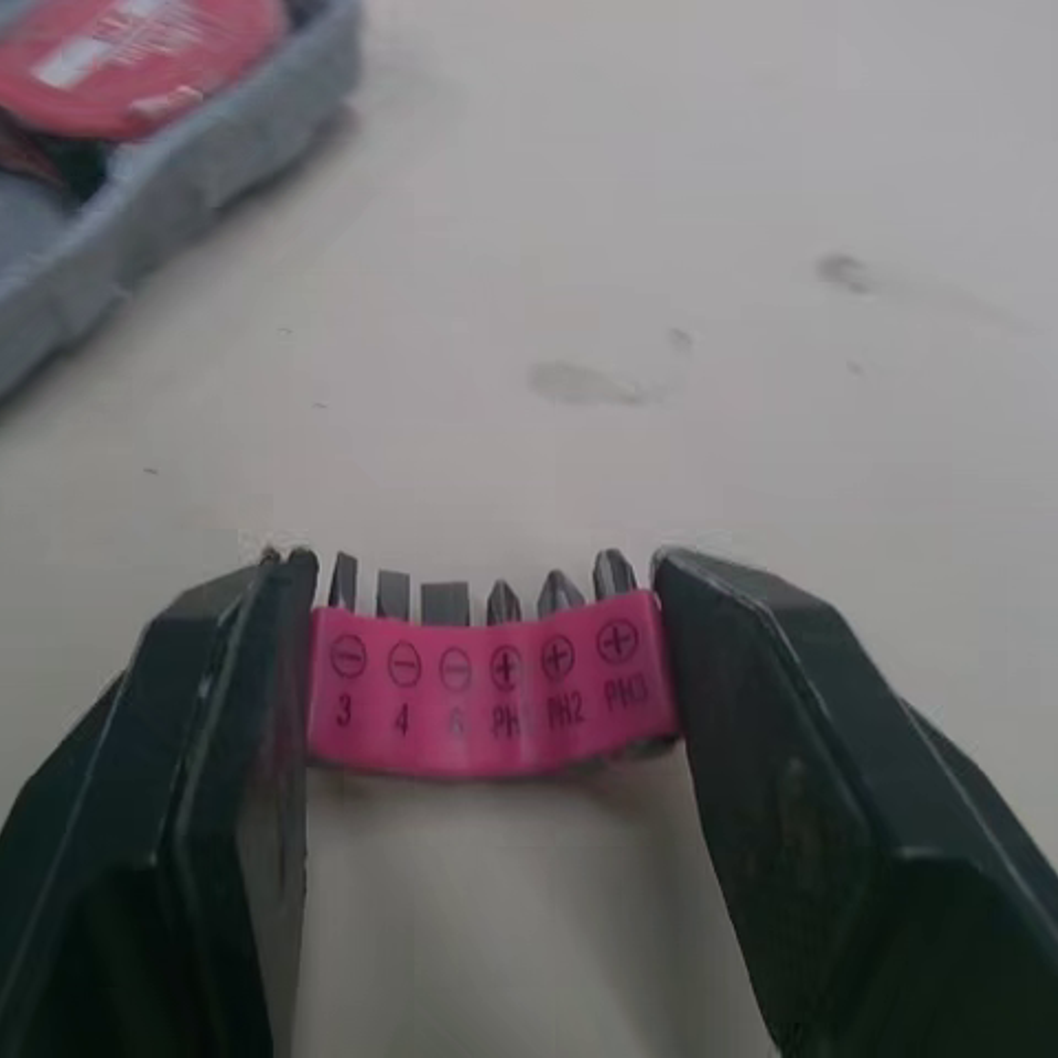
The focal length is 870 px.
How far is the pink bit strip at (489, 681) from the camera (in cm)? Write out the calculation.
Actual span ≈ 1.7 cm
Edge pixels: (487, 626), (495, 776)
Apparent span = √((495 - 487)² + (776 - 626)²) = 150 px
Depth = focal length · actual span / apparent span = 870 · 1.7 / 150 = 9.9 cm
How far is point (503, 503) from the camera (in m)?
0.108
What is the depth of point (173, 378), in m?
0.132
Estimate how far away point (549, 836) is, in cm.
9.0
